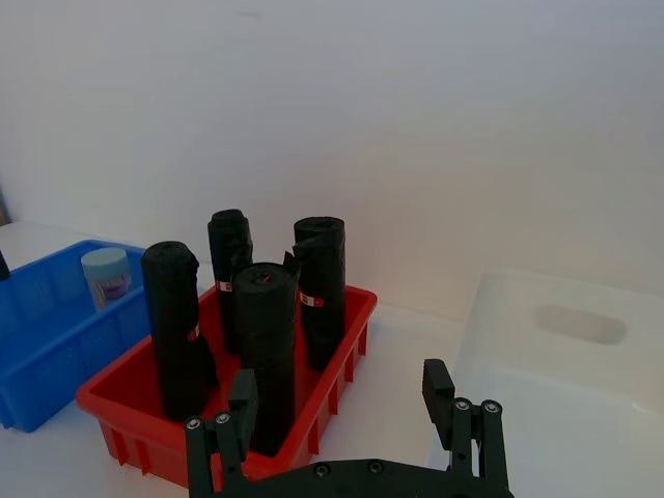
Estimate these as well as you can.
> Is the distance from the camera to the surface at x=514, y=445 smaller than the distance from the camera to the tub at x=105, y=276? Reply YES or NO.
YES
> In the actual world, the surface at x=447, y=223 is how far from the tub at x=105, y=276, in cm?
40.8 cm
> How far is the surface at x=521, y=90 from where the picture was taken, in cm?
39.8 cm
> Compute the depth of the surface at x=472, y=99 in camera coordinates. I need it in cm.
41.8 cm
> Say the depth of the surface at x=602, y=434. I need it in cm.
35.1 cm
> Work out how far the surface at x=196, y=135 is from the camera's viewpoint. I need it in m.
0.571 m
